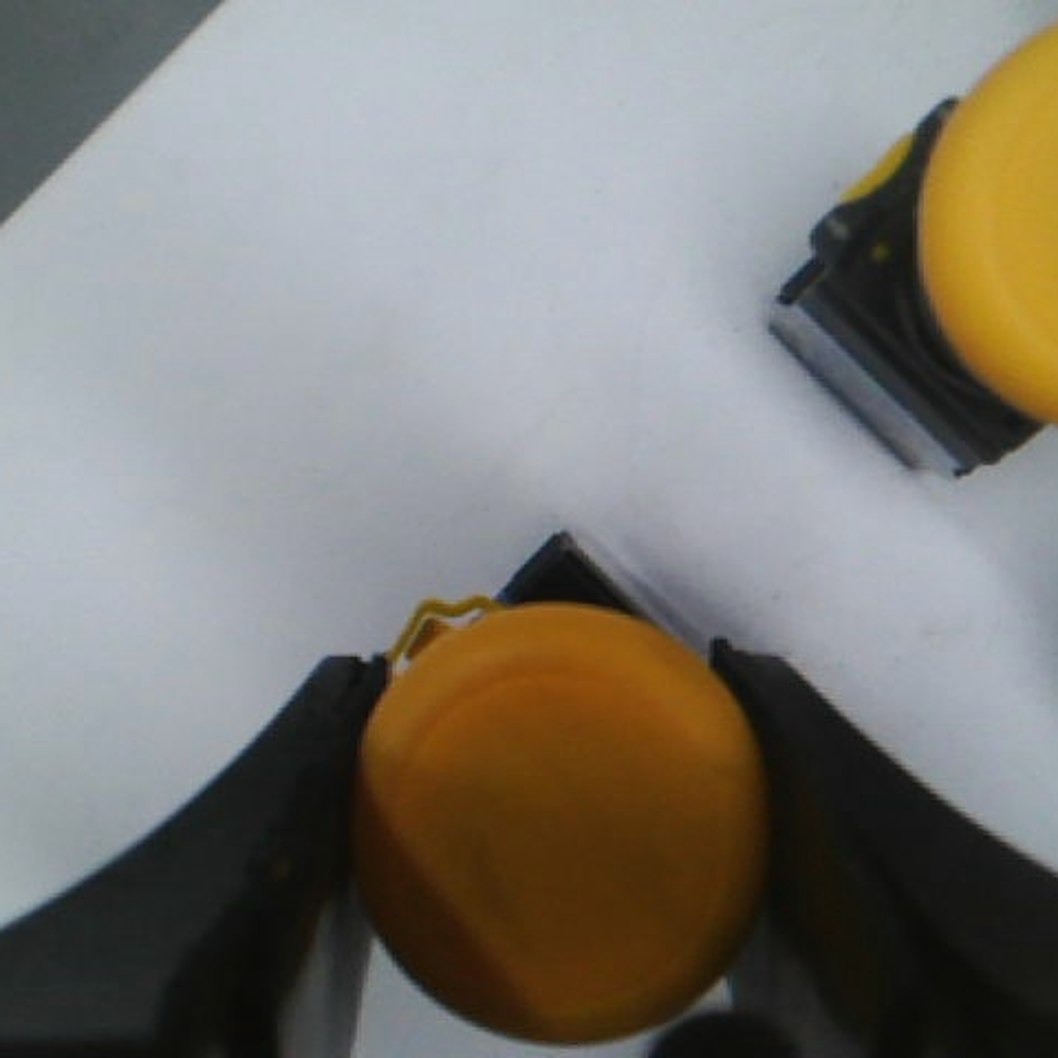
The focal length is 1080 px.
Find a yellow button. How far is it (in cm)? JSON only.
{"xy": [558, 827], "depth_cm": 8.7}
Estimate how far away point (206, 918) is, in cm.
6.9
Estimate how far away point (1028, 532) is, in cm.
17.3
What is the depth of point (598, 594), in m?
0.15
